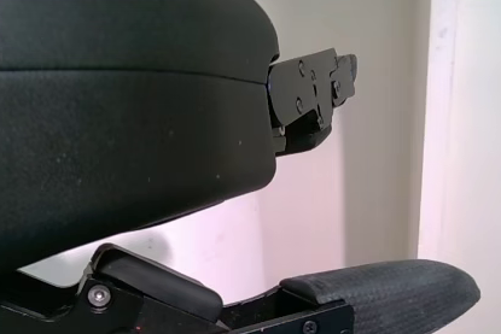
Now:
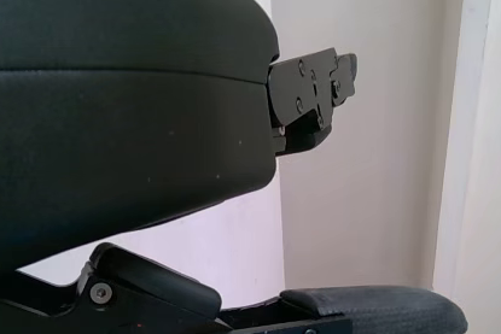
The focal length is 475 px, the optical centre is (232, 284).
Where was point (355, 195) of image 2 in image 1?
[335, 225]
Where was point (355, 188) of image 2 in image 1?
[334, 218]
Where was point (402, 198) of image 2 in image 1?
[381, 227]
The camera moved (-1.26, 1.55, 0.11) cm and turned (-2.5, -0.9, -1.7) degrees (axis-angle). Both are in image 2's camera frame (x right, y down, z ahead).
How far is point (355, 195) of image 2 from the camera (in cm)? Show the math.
Match in image 1: (335, 225)
Lens distortion: small
With the camera's turn undone = (335, 225) rotated by (2.5, 0.9, 1.7) degrees = (346, 207)
Parallax in y = 207 - 195 = 12 px
Pixels from centre = 207 - 284 = -77 px
Depth = (focal length * move down - pixels from centre * move ahead) / parallax = (475 * 1.55 - (-77) * 0.11) / 12 = (736.25 - (-8.47)) / 12 = 744.72 / 12 = 62.1 cm
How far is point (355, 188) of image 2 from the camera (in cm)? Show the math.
Match in image 1: (334, 218)
Lens distortion: small
With the camera's turn undone = (334, 218) rotated by (2.5, 0.9, 1.7) degrees = (345, 200)
Parallax in y = 200 - 188 = 12 px
Pixels from centre = 200 - 284 = -84 px
Depth = (focal length * move down - pixels from centre * move ahead) / parallax = (475 * 1.55 - (-84) * 0.11) / 12 = (736.25 - (-9.24)) / 12 = 745.49 / 12 = 62.1 cm
